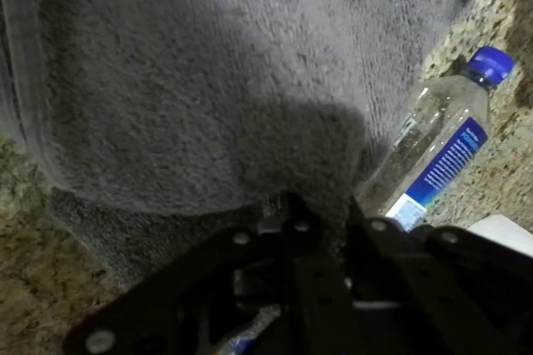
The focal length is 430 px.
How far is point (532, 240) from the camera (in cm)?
56.6
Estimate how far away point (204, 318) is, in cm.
10.6
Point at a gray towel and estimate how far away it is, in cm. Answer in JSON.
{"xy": [199, 76], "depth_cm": 14.4}
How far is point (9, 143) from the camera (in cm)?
23.0
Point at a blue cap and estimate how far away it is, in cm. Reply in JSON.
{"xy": [492, 63], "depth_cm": 33.1}
